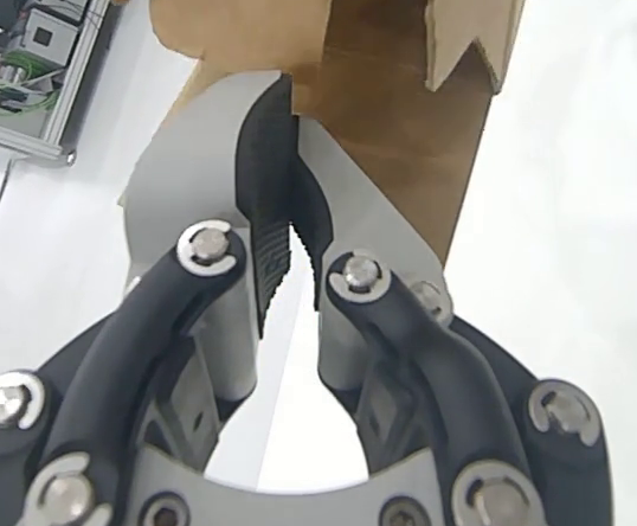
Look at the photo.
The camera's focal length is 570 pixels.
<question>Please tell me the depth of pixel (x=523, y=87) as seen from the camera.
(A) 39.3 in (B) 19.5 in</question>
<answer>(B) 19.5 in</answer>
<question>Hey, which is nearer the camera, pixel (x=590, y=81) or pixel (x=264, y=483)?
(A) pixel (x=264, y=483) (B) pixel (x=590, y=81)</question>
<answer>(B) pixel (x=590, y=81)</answer>
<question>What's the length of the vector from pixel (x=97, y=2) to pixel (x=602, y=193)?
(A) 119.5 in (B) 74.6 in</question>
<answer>(A) 119.5 in</answer>
